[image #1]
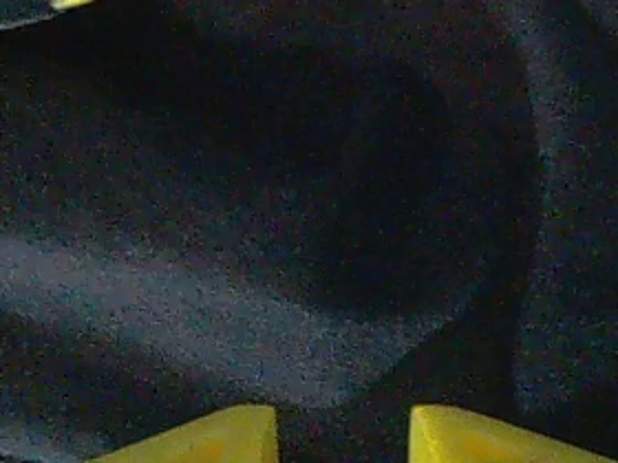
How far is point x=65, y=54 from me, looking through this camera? around 141 mm
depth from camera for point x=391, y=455 around 128 mm
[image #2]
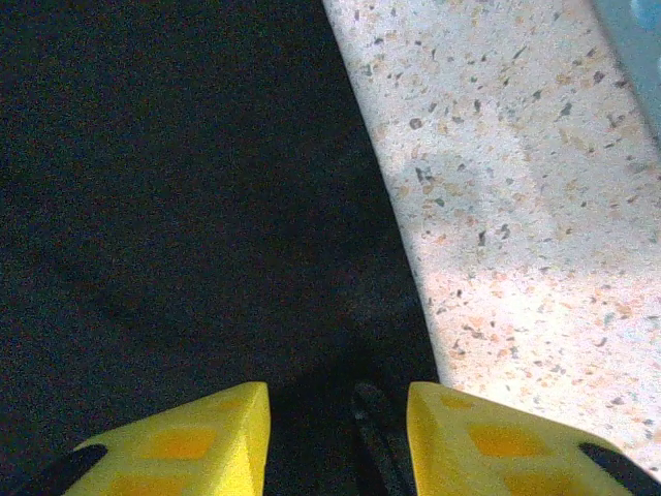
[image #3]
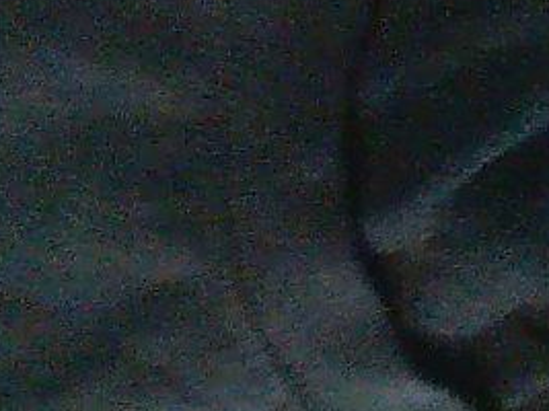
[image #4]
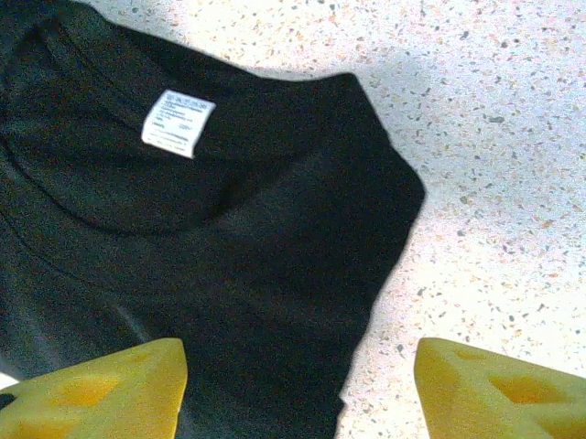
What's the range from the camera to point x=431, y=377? around 83 mm
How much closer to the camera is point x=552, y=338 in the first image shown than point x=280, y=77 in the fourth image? 69 mm
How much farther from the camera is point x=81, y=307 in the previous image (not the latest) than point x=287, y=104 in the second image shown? 49 mm
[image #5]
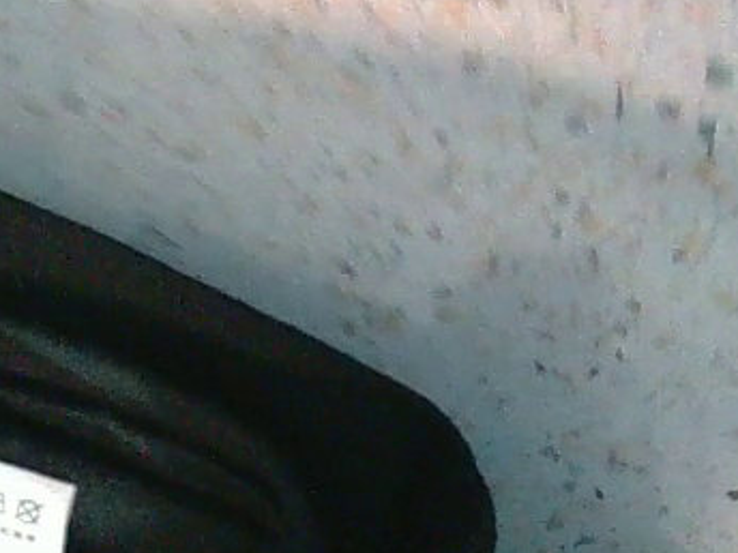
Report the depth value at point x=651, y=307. around 135 mm
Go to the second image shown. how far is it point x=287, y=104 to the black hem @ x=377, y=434 around 110 mm
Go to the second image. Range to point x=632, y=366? around 115 mm
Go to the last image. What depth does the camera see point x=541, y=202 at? around 139 mm
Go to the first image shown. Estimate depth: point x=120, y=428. around 141 mm
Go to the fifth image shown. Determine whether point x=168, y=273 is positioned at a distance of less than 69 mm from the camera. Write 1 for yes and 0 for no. 0
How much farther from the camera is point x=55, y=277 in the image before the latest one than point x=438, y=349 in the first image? 53 mm
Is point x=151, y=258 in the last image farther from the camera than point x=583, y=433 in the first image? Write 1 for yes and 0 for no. 1
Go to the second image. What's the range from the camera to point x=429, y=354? around 127 mm
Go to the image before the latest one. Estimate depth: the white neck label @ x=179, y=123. around 172 mm
